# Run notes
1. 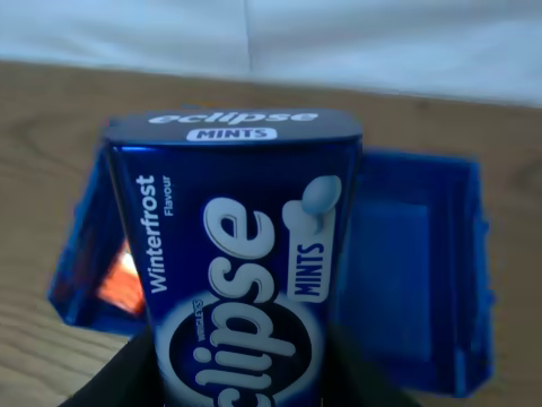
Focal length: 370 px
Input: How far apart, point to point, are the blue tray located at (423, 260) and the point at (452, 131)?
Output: Roughly 15.0 centimeters.
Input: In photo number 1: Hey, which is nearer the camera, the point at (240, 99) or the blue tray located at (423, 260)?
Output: The blue tray located at (423, 260).
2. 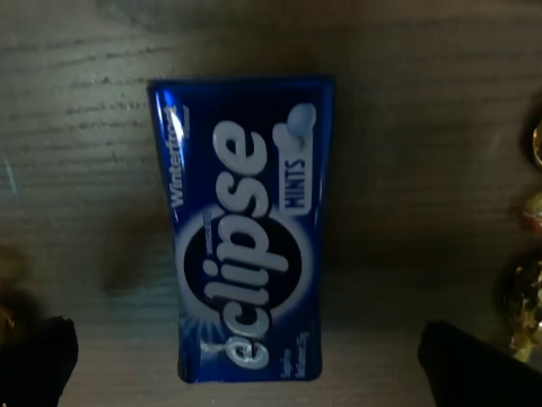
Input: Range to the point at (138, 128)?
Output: Roughly 9.2 centimeters.
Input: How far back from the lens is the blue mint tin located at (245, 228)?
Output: Roughly 7.8 centimeters.
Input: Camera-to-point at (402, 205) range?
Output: Roughly 10.2 centimeters.
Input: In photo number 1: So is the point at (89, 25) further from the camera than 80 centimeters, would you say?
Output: No.
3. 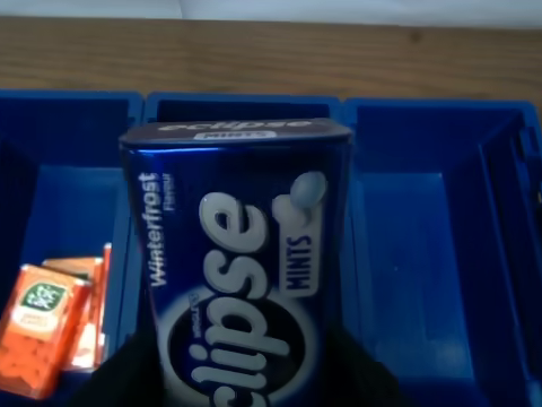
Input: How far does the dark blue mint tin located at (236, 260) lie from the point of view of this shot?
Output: Roughly 6.1 centimeters.
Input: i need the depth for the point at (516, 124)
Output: Roughly 19.8 centimeters.
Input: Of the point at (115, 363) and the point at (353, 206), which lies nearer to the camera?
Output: The point at (115, 363).
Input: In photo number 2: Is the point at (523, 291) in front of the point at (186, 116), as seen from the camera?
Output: No.
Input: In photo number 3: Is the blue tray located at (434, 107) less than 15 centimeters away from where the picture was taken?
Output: No.
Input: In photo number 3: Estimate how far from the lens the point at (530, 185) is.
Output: Roughly 18.9 centimeters.
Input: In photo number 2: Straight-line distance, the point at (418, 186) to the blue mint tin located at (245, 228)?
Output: Roughly 5.1 centimeters.
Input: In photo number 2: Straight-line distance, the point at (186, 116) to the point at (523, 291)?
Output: Roughly 10.2 centimeters.
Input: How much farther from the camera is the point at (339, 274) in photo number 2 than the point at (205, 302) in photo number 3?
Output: 4.4 centimeters.
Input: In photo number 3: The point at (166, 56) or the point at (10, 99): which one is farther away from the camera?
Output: The point at (166, 56).
